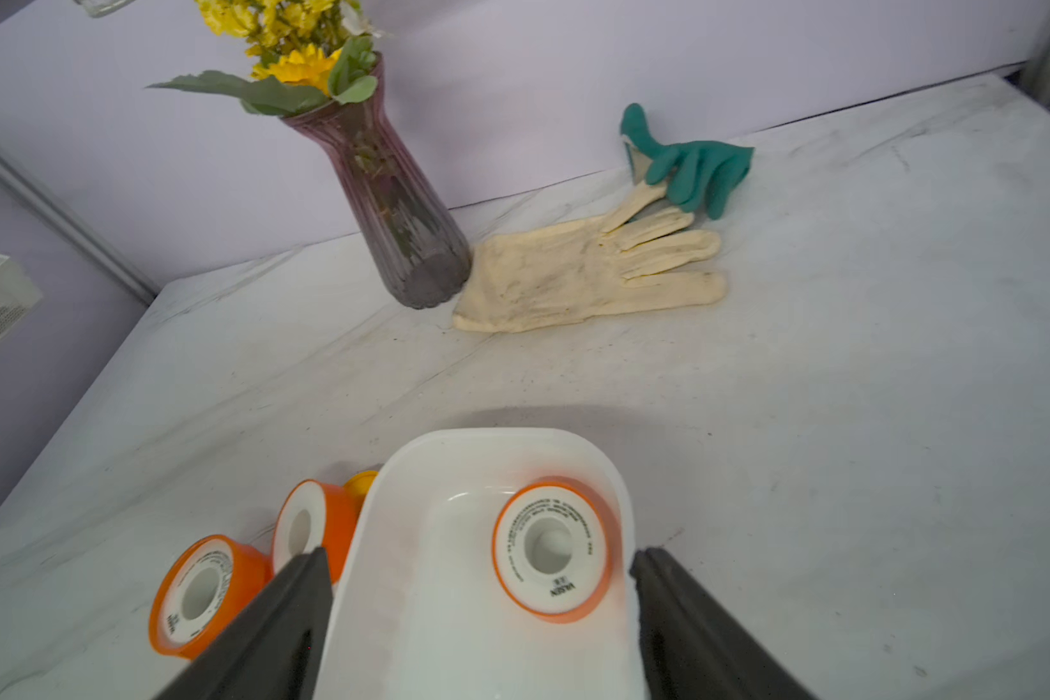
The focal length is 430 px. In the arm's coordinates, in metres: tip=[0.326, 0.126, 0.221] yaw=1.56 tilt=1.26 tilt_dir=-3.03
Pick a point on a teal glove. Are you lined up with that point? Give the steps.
Teal glove: at (709, 166)
Spot straight below the gripper: (605, 694)
Error right in the picture ≈ 0.166 m
Error up in the picture ≈ 0.339 m
Picture right, in the arm's axes = (cos(yaw), sin(yaw)) = (cos(1.56), sin(1.56)) = (0.011, 1.000)
Picture up, in the arm's axes = (-sin(yaw), cos(yaw)) = (-1.000, 0.011)
Move = error right × picture right + error up × picture up = 0.166 × (0.011, 1.000) + 0.339 × (-1.000, 0.011) = (-0.337, 0.170) m
Target = tip + move = (0.326, 0.126) + (-0.337, 0.170) = (-0.011, 0.296) m
Distance to move = √((-0.337)² + 0.170²) = 0.377 m
Lined up (within 0.02 m)? 0.377 ≥ 0.02, so no
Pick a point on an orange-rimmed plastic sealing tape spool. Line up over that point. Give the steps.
Orange-rimmed plastic sealing tape spool: at (220, 573)
Spot straight below the gripper: (605, 694)
Error right in the picture ≈ -0.253 m
Error up in the picture ≈ 0.065 m
Picture right, in the arm's axes = (cos(yaw), sin(yaw)) = (cos(1.56), sin(1.56)) = (0.011, 1.000)
Picture up, in the arm's axes = (-sin(yaw), cos(yaw)) = (-1.000, 0.011)
Move = error right × picture right + error up × picture up = -0.253 × (0.011, 1.000) + 0.065 × (-1.000, 0.011) = (-0.068, -0.252) m
Target = tip + move = (0.326, 0.126) + (-0.068, -0.252) = (0.258, -0.126) m
Distance to move = √((-0.068)² + (-0.252)²) = 0.261 m
Lined up to begin with (within 0.02 m)? 0.261 ≥ 0.02, so no
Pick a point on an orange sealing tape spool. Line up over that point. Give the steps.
Orange sealing tape spool: at (317, 517)
Spot straight below the gripper: (605, 694)
Error right in the picture ≈ -0.178 m
Error up in the picture ≈ 0.093 m
Picture right, in the arm's axes = (cos(yaw), sin(yaw)) = (cos(1.56), sin(1.56)) = (0.011, 1.000)
Picture up, in the arm's axes = (-sin(yaw), cos(yaw)) = (-1.000, 0.011)
Move = error right × picture right + error up × picture up = -0.178 × (0.011, 1.000) + 0.093 × (-1.000, 0.011) = (-0.095, -0.177) m
Target = tip + move = (0.326, 0.126) + (-0.095, -0.177) = (0.231, -0.051) m
Distance to move = √((-0.095)² + (-0.177)²) = 0.201 m
Lined up to begin with (within 0.02 m)? 0.201 ≥ 0.02, so no
